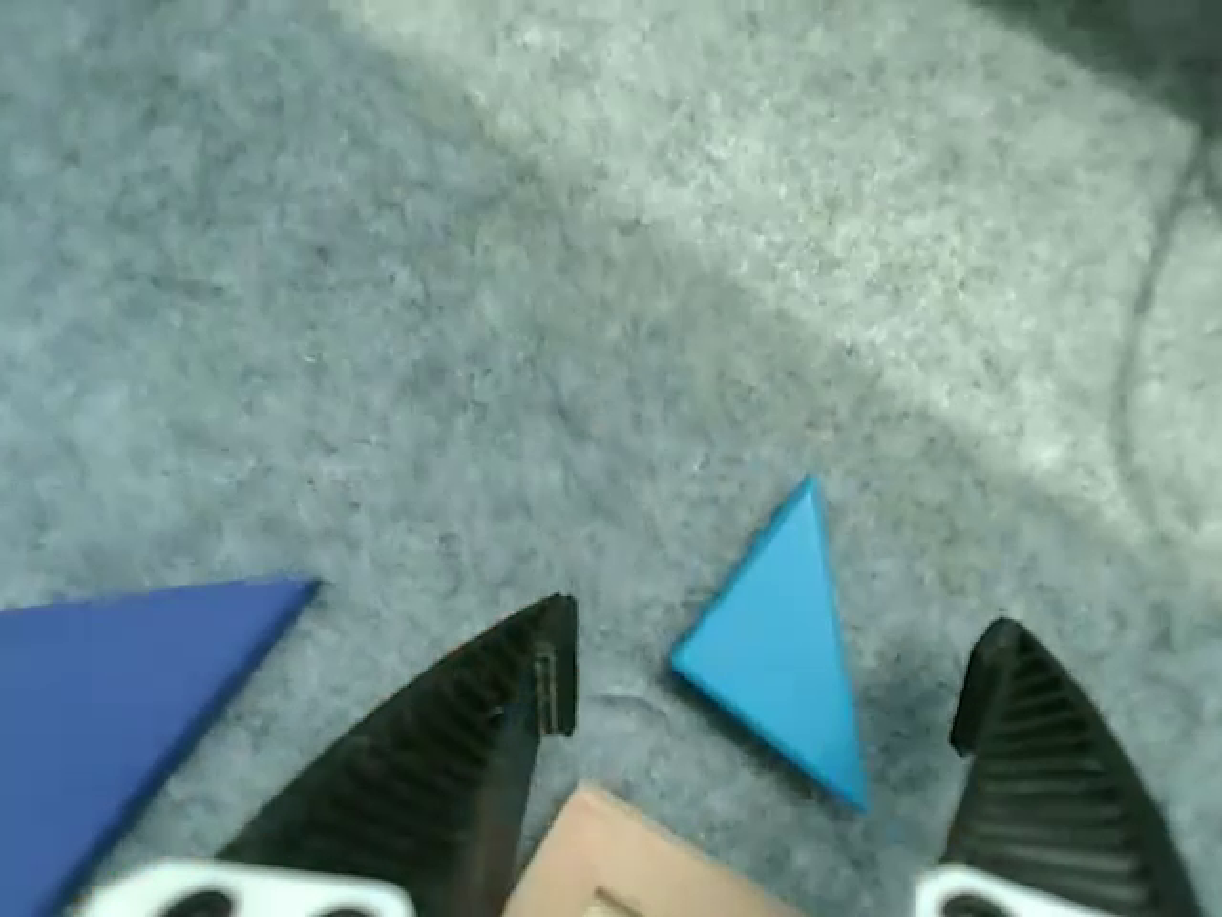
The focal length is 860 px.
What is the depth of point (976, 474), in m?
0.136
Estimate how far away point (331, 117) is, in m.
0.145
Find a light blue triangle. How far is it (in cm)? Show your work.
Position in the image: (783, 621)
Edges: (672, 669), (843, 642)
Apparent size = sqrt((843 - 672)^2 + (669 - 642)^2) = 173 px
True size: about 2.5 cm
Distance from the camera = focal length * true size / apparent size = 860 * 2.5 / 173 = 12.4 cm
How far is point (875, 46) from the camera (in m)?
0.149
